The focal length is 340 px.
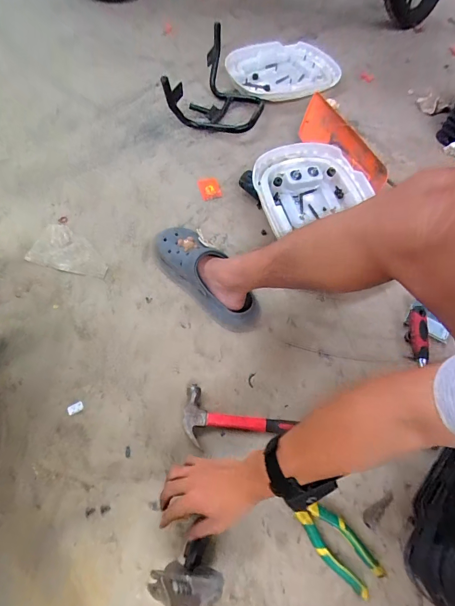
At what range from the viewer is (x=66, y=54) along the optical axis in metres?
1.025

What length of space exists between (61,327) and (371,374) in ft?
1.954

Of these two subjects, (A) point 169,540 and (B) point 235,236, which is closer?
(A) point 169,540

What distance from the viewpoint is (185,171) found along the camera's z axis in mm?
877

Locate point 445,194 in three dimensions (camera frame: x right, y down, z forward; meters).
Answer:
(0.199, -0.099, 0.304)

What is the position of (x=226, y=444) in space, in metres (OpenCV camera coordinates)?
(-0.001, 0.234, 0.555)

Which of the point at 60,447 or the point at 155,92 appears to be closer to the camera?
the point at 60,447

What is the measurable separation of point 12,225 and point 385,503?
0.896 m

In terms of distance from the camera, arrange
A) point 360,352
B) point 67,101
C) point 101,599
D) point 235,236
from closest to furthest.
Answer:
1. point 101,599
2. point 360,352
3. point 235,236
4. point 67,101

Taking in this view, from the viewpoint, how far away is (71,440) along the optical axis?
21.84 inches

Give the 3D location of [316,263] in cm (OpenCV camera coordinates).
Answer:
(12.0, -5.4, 45.2)

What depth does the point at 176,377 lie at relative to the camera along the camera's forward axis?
61.2 cm

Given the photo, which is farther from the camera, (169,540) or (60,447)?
(60,447)

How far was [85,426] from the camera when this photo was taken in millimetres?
566

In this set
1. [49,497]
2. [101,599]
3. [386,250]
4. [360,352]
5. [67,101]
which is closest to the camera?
[386,250]

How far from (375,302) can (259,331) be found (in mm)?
251

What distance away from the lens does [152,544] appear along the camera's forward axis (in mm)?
495

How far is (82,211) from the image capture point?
790 mm

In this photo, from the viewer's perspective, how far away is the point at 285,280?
0.509 meters

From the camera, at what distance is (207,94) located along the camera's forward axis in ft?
3.359

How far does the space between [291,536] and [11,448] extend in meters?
0.463

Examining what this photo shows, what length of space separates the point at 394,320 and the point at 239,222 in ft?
1.350

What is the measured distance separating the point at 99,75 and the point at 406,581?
1383 millimetres
